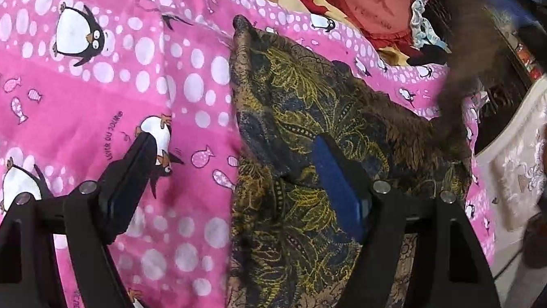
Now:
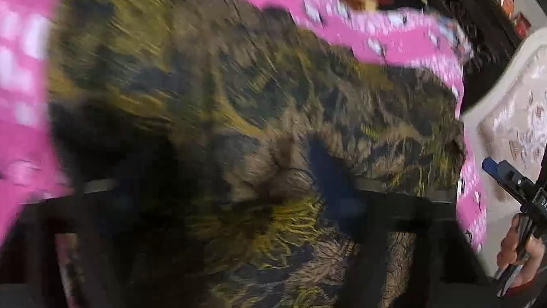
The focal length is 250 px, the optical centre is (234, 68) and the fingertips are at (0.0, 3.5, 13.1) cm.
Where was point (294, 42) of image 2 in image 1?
[356, 88]
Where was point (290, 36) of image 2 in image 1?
[352, 84]
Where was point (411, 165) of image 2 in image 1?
[427, 179]
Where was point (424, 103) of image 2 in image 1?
[441, 136]
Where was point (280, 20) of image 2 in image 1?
[344, 72]
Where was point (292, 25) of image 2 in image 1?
[351, 76]
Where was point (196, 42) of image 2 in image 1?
[310, 83]
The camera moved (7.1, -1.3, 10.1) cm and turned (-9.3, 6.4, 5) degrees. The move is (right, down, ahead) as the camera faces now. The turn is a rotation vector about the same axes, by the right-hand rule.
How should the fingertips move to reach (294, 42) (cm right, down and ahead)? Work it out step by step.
Same point in image 1: (356, 88)
Lens distortion: too large to triangulate
Depth ≈ 20.9 cm
Right of the camera ≈ 5.2 cm
Down from the camera ≈ -2.2 cm
Offset = (right, down, depth) - fingertips = (5.2, -2.2, 20.9) - (0.0, 3.5, 13.1) = (5.2, -5.7, 7.8) cm
Between the fingers? no
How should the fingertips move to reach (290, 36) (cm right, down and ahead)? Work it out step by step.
Same point in image 1: (352, 84)
Lens distortion: too large to triangulate
Depth ≈ 21.7 cm
Right of the camera = (x - centre x) * depth / focal length = (290 - 234) * 21.7 / 250 = 4.9 cm
Down from the camera = (y - centre y) * depth / focal length = (36 - 68) * 21.7 / 250 = -2.8 cm
Offset = (right, down, depth) - fingertips = (4.9, -2.8, 21.7) - (0.0, 3.5, 13.1) = (4.9, -6.3, 8.6) cm
Between the fingers? no
